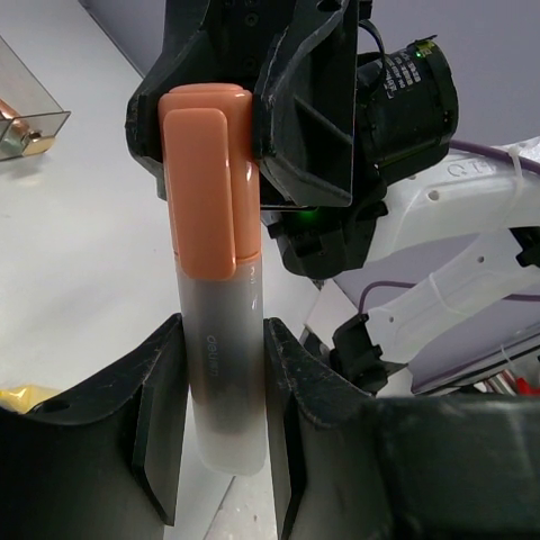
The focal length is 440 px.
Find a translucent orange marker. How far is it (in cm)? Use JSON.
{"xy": [212, 171], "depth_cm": 10.1}
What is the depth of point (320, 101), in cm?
15.8
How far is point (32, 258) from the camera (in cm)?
42.5
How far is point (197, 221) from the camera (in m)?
0.107
